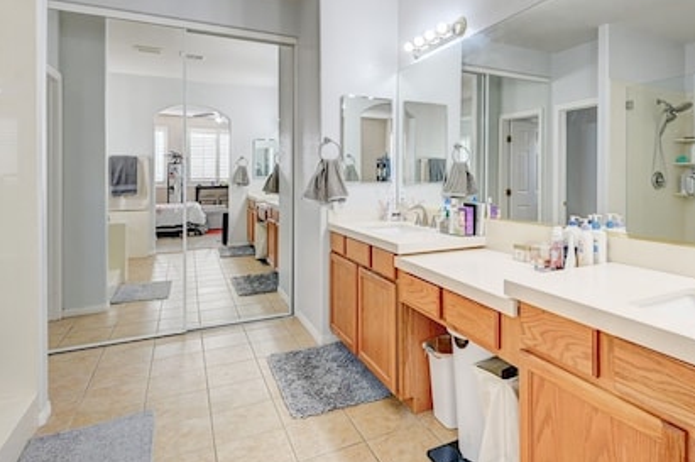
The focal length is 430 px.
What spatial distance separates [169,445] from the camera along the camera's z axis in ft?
7.26

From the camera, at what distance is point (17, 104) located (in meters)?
2.32

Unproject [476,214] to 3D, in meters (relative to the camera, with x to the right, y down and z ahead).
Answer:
(0.72, -0.10, 2.27)

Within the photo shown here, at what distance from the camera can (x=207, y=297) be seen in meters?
4.25

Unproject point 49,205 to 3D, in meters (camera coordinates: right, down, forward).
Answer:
(-2.23, -0.24, 3.77)

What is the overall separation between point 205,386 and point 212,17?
265cm

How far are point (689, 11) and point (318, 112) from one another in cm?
231

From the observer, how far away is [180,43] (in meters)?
3.51

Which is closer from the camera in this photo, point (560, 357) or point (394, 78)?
point (560, 357)

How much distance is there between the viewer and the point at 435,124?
280 cm

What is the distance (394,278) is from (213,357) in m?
1.61

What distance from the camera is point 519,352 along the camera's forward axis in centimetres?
130

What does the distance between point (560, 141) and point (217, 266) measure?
3752 mm

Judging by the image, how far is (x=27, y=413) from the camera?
2.35 m

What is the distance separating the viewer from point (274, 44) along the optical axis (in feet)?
12.1

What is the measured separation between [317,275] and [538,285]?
2.19m

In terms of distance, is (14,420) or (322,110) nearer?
(14,420)

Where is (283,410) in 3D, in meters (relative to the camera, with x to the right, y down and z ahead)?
(-0.29, 0.90, 2.41)

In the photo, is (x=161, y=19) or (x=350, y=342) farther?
(x=161, y=19)

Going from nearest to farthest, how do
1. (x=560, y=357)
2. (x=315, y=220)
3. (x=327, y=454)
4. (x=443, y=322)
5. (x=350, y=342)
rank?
(x=560, y=357), (x=443, y=322), (x=327, y=454), (x=350, y=342), (x=315, y=220)

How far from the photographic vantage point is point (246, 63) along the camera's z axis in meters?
3.94

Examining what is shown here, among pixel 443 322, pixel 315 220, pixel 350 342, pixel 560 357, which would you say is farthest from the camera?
pixel 315 220

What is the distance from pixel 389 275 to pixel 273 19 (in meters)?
2.56
